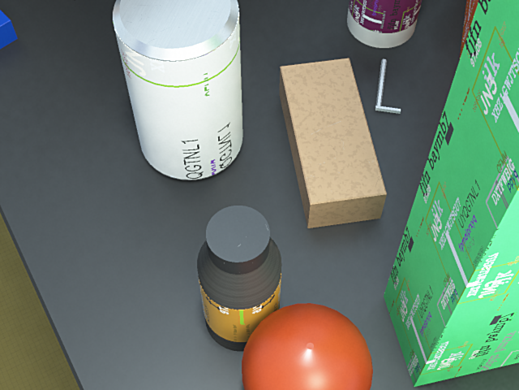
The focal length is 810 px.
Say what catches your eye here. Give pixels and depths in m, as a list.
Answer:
- bottle [238, 275]: 0.383 m
- can [183, 82]: 0.423 m

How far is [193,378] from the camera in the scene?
17.52 inches

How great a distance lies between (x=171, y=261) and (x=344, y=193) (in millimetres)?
110

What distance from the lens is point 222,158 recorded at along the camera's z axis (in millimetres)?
498

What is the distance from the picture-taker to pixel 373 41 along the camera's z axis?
1.843 ft

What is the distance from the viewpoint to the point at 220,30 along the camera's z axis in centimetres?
41.3

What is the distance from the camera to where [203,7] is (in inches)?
16.57

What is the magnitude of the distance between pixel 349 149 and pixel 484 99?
0.211 meters

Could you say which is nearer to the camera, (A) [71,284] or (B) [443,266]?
(B) [443,266]

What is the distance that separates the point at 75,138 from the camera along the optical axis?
20.74 inches

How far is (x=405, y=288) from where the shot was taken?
42.0 cm

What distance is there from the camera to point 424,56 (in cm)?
56.2

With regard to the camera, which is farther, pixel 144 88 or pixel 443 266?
pixel 144 88

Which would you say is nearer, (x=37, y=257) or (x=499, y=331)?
(x=499, y=331)

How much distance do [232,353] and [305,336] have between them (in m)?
0.078

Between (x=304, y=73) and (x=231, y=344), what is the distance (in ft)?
0.590

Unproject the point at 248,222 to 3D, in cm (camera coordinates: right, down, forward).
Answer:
(-0.5, 1.3, 38.0)

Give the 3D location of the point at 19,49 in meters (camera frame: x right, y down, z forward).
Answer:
(-0.167, -0.101, 0.565)
